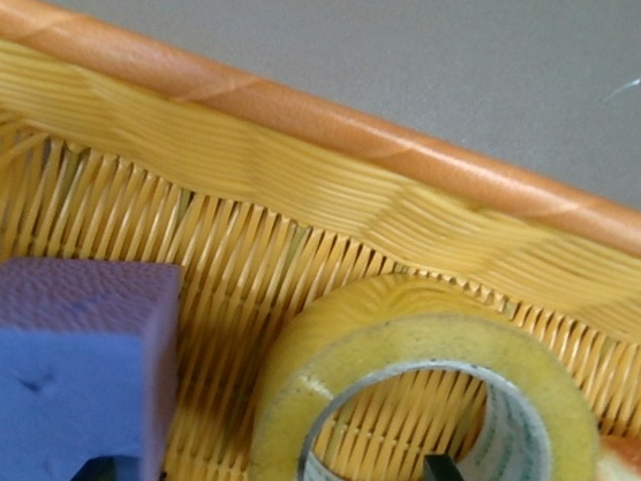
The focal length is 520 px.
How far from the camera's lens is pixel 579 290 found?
174 millimetres

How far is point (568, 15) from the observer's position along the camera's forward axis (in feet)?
0.64

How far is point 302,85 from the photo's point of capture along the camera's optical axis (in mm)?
192

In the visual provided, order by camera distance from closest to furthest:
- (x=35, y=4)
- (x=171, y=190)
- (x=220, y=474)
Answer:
1. (x=35, y=4)
2. (x=171, y=190)
3. (x=220, y=474)

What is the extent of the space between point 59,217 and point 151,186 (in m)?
0.04

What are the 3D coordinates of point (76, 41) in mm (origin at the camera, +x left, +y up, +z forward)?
(54, 44, 116)

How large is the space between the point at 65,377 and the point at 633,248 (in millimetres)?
152

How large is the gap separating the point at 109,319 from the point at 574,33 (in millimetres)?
188

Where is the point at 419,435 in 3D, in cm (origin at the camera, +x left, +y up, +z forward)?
(-4.1, -8.1, 21.2)

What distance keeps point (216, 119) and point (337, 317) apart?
0.07 metres

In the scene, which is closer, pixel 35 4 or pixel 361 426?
pixel 35 4

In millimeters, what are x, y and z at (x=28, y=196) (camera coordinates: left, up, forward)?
(103, 16, 181)

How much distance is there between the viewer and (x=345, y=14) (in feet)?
0.62

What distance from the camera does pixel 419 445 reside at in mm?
216

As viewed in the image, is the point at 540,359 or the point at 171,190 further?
the point at 171,190

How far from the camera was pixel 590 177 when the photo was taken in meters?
0.20

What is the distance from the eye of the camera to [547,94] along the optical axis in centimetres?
19.9

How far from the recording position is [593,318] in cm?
19.7

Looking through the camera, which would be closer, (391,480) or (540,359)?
(540,359)

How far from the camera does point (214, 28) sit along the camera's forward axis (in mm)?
187

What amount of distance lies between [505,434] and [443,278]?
6.2cm

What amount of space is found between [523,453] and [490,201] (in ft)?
0.32

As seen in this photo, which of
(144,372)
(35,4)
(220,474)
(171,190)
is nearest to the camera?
(35,4)
